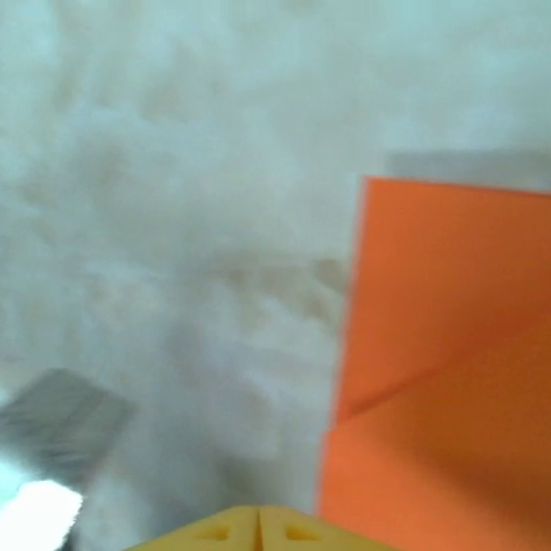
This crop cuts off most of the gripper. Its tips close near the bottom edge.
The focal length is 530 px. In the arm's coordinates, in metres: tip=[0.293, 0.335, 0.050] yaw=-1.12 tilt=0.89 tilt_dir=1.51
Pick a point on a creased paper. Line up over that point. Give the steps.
Creased paper: at (513, 405)
Spot straight below the gripper: (395, 474)
Gap right in the image ≈ 0.026 m
Gap up in the image ≈ 0.020 m
Image right, in the arm's axes = (cos(yaw), sin(yaw)) = (cos(-1.12), sin(-1.12)) = (0.436, -0.900)
Image up, in the arm's axes = (-sin(yaw), cos(yaw)) = (0.900, 0.436)
Move = gap right * image right + gap up * image up = 0.026 * (0.436, -0.900) + 0.020 * (0.900, 0.436) = (0.029, -0.015) m
New position = tip + move = (0.293, 0.335) + (0.029, -0.015) = (0.322, 0.320) m
Length of the move = sqrt(0.029^2 + (-0.015)^2) = 0.033 m
Lined up to begin with (within 0.02 m)? 0.033 >= 0.02, so no
